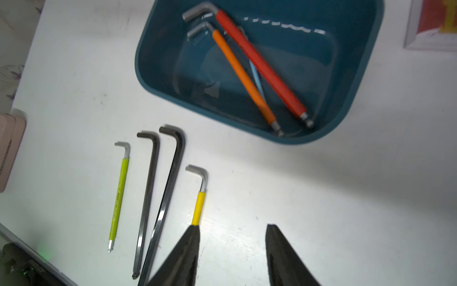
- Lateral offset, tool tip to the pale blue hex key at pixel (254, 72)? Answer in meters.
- Laterally, the pale blue hex key at pixel (254, 72) lies away from the gripper tips by 0.035 m right.
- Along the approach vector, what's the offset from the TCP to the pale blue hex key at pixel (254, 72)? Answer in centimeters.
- Only counting the approach direction, the pale blue hex key at pixel (254, 72) is forward of the fingertip plane by 17.7 cm.
